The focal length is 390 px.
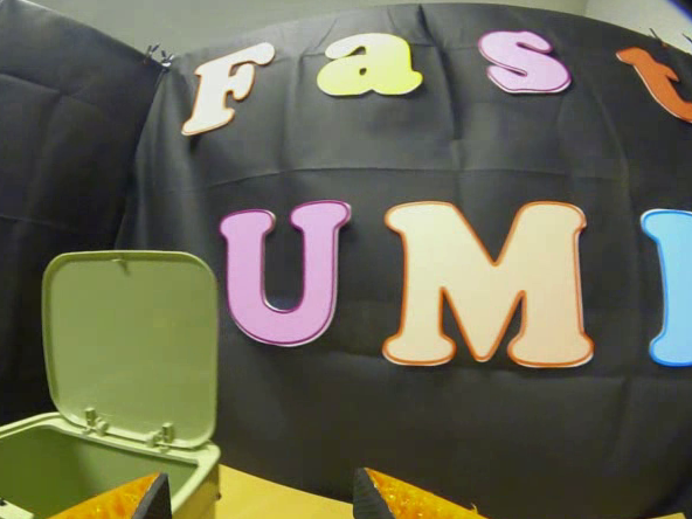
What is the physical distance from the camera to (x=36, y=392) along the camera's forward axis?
0.650 metres

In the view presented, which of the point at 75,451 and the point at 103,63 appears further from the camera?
the point at 103,63

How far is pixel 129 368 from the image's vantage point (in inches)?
10.22

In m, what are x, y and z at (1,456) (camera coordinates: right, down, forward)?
(-0.246, 0.151, 0.156)

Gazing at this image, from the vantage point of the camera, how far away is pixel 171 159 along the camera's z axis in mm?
893

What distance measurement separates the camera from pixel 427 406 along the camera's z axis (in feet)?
1.932

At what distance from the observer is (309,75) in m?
0.836

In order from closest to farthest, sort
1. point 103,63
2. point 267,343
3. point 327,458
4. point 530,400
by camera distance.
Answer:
point 530,400
point 327,458
point 267,343
point 103,63

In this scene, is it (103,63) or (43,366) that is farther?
(103,63)

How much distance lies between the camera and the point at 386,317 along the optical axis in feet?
2.131

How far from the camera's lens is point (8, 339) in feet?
2.020

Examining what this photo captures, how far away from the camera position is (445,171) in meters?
0.667

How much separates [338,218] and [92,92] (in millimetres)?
848

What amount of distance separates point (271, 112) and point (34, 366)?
899 millimetres

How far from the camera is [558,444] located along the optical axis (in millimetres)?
491

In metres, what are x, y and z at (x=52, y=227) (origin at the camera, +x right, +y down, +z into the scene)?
(-0.704, -0.134, 0.748)

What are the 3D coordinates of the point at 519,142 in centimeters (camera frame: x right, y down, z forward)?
(32.9, -25.9, 63.7)

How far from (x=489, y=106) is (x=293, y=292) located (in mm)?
581

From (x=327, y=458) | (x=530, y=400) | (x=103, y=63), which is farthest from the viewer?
(x=103, y=63)

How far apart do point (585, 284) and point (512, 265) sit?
0.435 feet

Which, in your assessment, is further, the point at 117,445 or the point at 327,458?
the point at 327,458

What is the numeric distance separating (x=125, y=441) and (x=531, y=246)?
625mm

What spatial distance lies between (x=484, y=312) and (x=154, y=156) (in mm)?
896
